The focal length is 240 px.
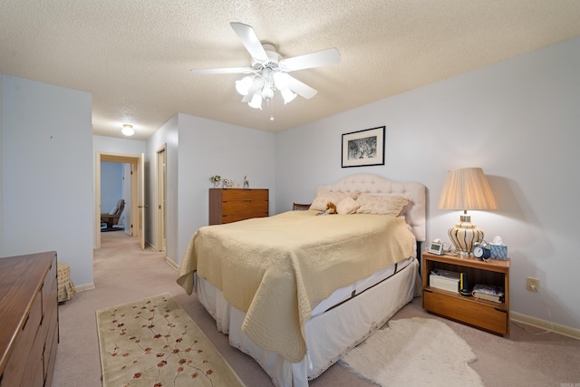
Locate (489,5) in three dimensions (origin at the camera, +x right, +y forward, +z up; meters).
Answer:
(1.35, 1.59, 1.26)

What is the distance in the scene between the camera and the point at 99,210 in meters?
5.06

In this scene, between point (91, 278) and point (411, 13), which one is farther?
point (91, 278)

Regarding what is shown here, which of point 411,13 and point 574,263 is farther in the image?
point 574,263

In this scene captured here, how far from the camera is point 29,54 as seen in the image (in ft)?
6.93

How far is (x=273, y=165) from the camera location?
4941mm

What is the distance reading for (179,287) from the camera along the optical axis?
9.73 feet

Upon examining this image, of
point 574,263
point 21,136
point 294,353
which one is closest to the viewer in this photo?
point 294,353

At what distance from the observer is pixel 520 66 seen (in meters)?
2.18

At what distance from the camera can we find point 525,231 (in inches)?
85.3

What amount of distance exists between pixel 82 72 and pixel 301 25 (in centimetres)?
230

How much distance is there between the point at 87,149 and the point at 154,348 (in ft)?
8.32

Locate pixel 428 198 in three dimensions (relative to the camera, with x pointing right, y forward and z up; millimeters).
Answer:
(1630, 2787, -64)

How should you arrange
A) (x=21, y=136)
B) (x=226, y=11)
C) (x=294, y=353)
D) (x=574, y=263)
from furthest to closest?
(x=21, y=136)
(x=574, y=263)
(x=226, y=11)
(x=294, y=353)

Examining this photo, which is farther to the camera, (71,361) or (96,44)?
(96,44)

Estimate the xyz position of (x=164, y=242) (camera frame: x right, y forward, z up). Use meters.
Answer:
(-2.50, 4.71, -0.98)

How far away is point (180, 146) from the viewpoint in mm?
3635

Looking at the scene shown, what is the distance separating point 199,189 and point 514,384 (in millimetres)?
3912

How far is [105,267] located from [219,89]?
3320 mm

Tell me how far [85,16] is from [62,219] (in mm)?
2274

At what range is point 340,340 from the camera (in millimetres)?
1660

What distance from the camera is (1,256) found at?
7.87 ft

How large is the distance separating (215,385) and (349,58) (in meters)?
2.74
